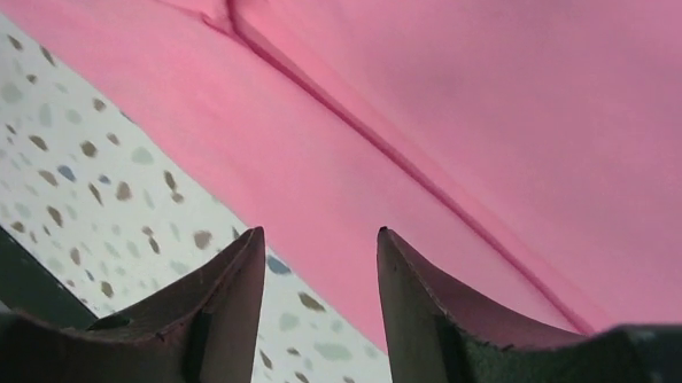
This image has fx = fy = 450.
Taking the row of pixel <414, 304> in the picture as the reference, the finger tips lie above it.
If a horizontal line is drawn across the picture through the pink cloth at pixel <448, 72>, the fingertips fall below it.
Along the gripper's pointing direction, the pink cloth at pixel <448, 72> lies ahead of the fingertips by 79 mm.
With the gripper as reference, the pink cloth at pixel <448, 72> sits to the right.
